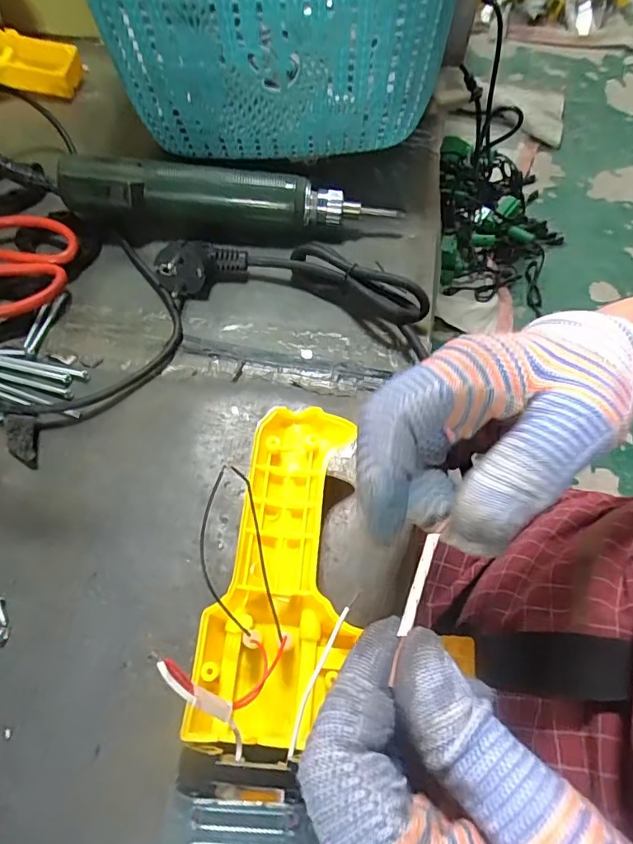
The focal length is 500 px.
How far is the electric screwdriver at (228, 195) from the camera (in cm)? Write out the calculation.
Edge pixels: (57, 188), (397, 211)
Physical size across the view: about 25.6 cm
Size in pixels = sqrt((397 - 57)^2 + (211 - 188)^2) = 341 px
Depth = focal length * physical size / size in pixels = 500 * 25.6 / 341 = 37.5 cm
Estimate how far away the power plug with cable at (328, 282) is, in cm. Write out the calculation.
Edge pixels: (160, 251), (425, 317)
Physical size across the view: about 18.9 cm
Size in pixels = sqrt((425 - 160)^2 + (317 - 251)^2) = 273 px
Depth = focal length * physical size / size in pixels = 500 * 18.9 / 273 = 34.6 cm
